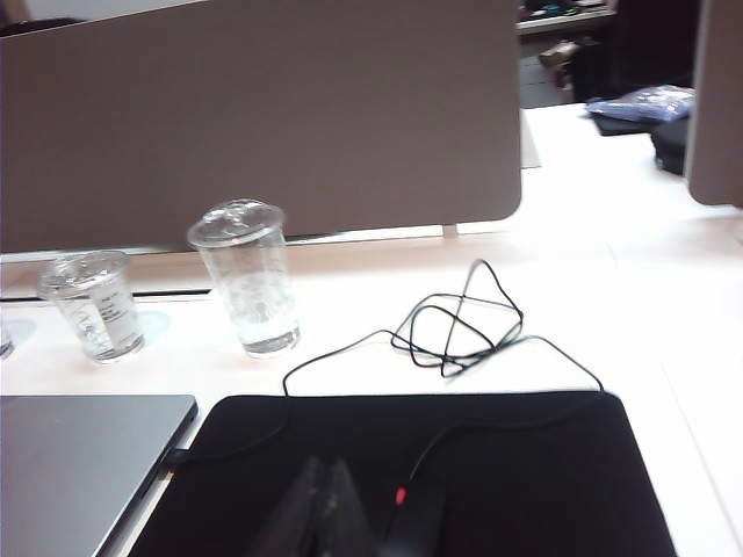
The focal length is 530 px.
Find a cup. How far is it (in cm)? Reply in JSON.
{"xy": [238, 238], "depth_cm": 48.8}
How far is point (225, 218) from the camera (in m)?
0.527
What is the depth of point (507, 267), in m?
0.654
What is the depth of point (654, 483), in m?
0.366
